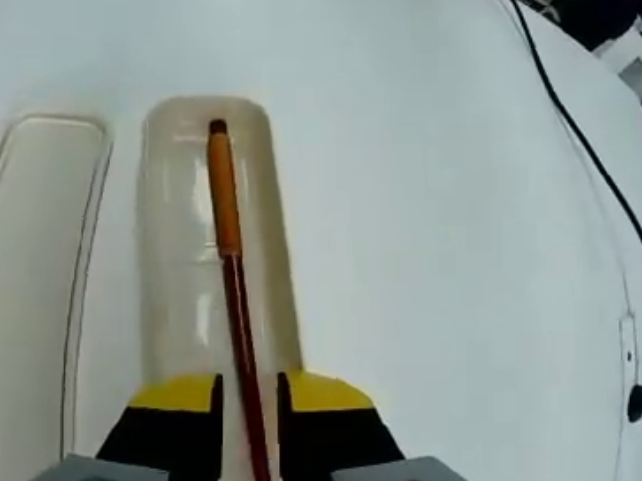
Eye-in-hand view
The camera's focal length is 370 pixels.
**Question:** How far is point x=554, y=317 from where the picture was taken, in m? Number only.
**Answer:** 0.222

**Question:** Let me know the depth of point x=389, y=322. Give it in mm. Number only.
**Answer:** 170

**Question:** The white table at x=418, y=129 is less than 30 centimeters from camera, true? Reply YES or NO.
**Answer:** YES

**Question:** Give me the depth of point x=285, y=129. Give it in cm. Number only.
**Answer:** 18.1

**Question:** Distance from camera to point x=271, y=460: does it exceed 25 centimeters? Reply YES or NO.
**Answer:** NO

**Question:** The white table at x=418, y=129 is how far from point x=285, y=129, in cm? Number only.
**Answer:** 8.8

